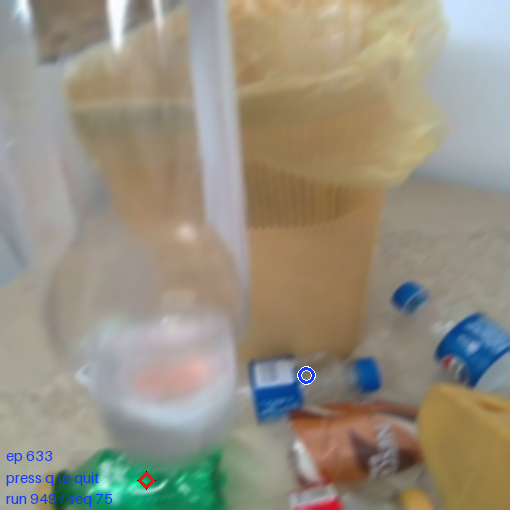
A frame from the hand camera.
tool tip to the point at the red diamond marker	28 centimeters
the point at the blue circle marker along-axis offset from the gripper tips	21 centimeters
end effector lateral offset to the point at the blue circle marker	right by 9 centimeters
